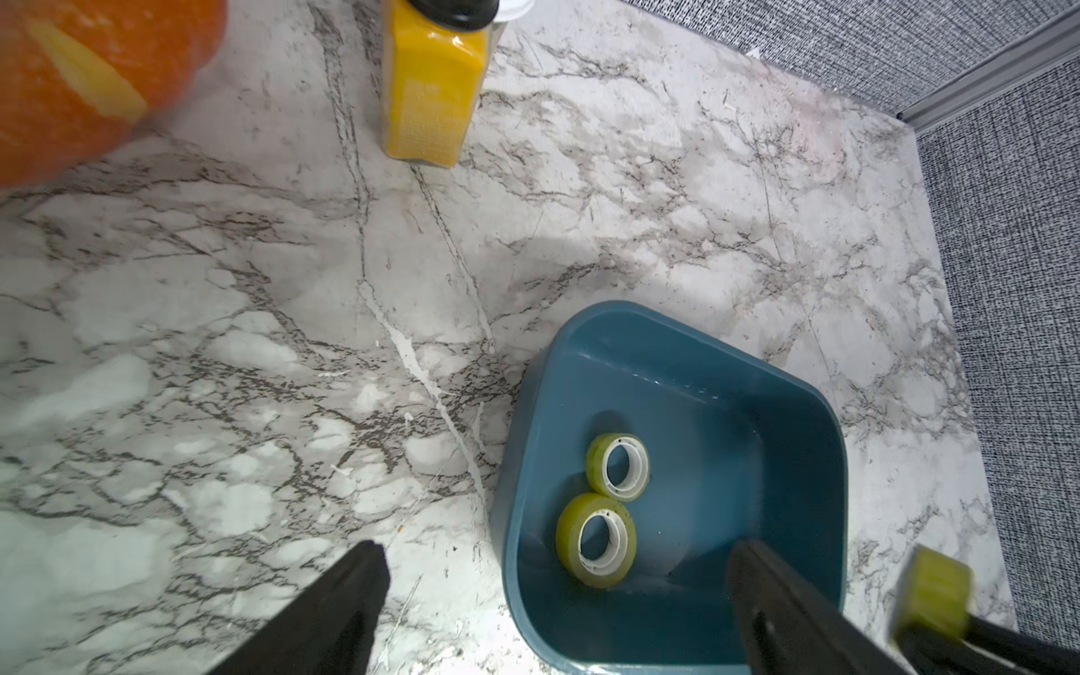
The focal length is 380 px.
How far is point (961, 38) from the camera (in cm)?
46.0
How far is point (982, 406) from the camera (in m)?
0.551
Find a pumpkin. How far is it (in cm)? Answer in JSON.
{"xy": [152, 43], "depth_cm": 11.7}
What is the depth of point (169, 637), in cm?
15.3
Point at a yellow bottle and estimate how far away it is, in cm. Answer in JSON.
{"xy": [436, 34], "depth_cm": 14.7}
